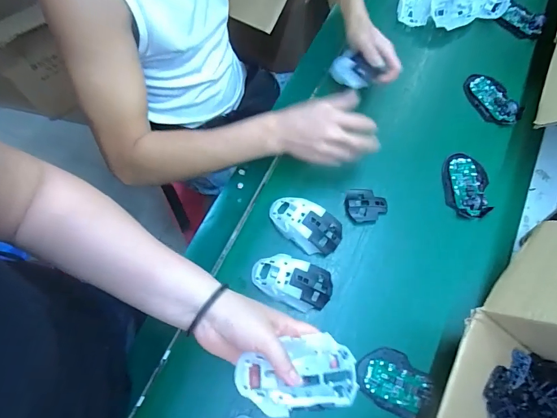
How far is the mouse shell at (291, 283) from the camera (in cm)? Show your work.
Edges: (254, 264), (330, 299)
Physical span ≈ 12.0 cm
Span in the image = sqrt((330 - 254)^2 + (299 - 264)^2) = 84 px
Focal length ≈ 360 px
Distance from the camera = focal length * physical span / span in the image = 360 * 12.0 / 84 = 51.4 cm
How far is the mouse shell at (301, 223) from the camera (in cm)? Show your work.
Edges: (274, 201), (336, 249)
Physical span ≈ 11.8 cm
Span in the image = sqrt((336 - 274)^2 + (249 - 201)^2) = 78 px
Distance from the camera = focal length * physical span / span in the image = 360 * 11.8 / 78 = 54.5 cm
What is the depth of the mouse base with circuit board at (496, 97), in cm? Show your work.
Edges: (470, 75), (513, 125)
Physical span ≈ 11.9 cm
Span in the image = sqrt((513 - 470)^2 + (125 - 75)^2) = 66 px
Distance from the camera = focal length * physical span / span in the image = 360 * 11.9 / 66 = 64.9 cm
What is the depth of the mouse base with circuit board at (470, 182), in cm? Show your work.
Edges: (466, 154), (466, 219)
Physical span ≈ 10.7 cm
Span in the image = 219 - 154 = 65 px
Distance from the camera = focal length * physical span / span in the image = 360 * 10.7 / 65 = 59.3 cm
